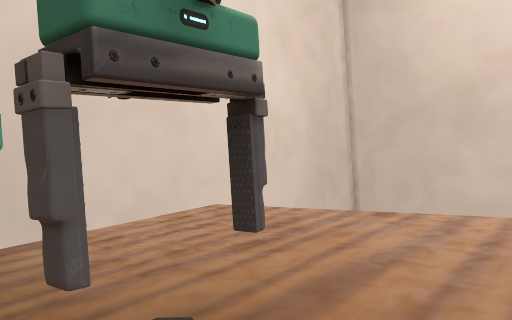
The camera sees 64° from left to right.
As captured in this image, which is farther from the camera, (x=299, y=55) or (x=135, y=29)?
(x=299, y=55)

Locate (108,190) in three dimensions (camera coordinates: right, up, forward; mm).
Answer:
(-583, -121, 1616)

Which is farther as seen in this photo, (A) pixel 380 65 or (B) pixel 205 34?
(A) pixel 380 65

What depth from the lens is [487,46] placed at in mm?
2674

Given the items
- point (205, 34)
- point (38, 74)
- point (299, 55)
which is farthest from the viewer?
point (299, 55)

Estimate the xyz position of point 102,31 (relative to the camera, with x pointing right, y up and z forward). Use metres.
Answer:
(-0.061, 0.051, 0.163)

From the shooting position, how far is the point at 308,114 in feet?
9.25

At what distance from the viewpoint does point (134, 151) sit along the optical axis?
1.72 m

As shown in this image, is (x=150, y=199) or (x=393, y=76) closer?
(x=150, y=199)

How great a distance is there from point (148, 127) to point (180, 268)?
1482mm

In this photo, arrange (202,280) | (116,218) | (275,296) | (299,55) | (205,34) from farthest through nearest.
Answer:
(299,55)
(116,218)
(202,280)
(275,296)
(205,34)

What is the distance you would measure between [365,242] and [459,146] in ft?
8.95

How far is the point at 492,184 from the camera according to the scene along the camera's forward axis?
106.48 inches

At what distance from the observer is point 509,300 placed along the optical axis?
0.25 meters

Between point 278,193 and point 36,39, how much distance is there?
5.072 ft

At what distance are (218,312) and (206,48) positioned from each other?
16.3 cm

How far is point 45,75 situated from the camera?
158mm

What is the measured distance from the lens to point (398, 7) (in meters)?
3.01

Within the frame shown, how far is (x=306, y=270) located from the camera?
0.34 metres

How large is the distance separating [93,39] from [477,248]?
36.0 centimetres

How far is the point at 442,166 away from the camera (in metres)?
2.89

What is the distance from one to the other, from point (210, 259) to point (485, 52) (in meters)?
2.88

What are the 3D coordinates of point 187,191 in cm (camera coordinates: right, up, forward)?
(-32.4, -14.9, 193.7)
